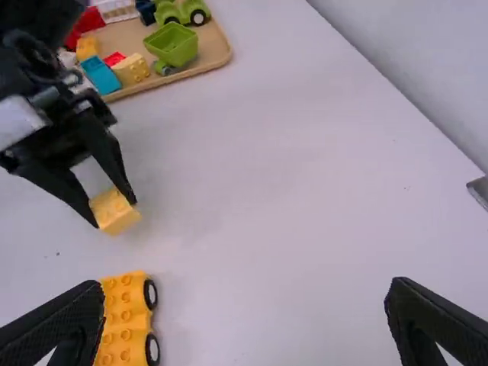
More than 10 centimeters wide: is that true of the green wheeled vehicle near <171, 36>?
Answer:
No
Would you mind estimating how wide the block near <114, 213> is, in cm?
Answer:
roughly 3 centimeters
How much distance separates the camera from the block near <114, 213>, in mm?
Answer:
About 265 millimeters from the camera.
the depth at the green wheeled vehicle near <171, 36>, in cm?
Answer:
Maybe 48 centimeters.
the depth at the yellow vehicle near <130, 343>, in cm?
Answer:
Roughly 25 centimeters from the viewpoint.
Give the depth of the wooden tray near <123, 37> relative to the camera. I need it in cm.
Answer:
That's 55 centimeters.
